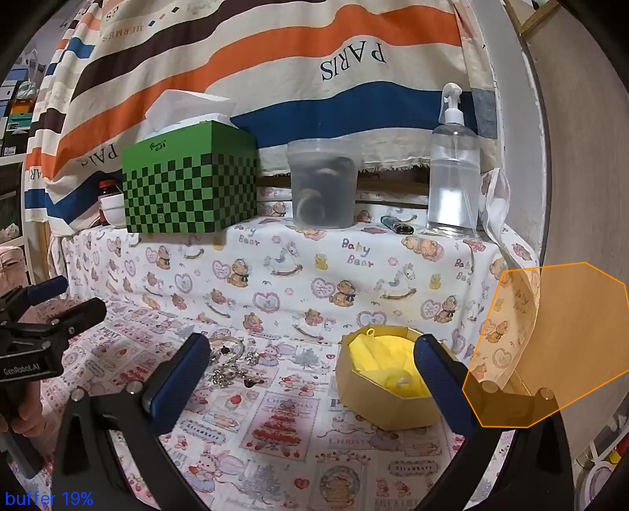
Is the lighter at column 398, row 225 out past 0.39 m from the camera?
Nope.
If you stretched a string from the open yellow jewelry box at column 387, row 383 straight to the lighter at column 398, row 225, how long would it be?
~0.173 m.
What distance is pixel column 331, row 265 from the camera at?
~0.261 m.
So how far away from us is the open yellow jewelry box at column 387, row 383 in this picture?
~0.168 m.
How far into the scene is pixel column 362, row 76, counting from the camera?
~0.228 m.
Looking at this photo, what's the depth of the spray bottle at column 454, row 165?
~0.242 m.
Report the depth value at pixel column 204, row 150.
~0.225 m.
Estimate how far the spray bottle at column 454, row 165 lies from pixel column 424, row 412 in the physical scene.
~0.272 m.
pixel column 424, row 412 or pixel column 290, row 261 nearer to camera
Pixel column 424, row 412.
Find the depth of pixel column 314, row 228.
~0.270 m.
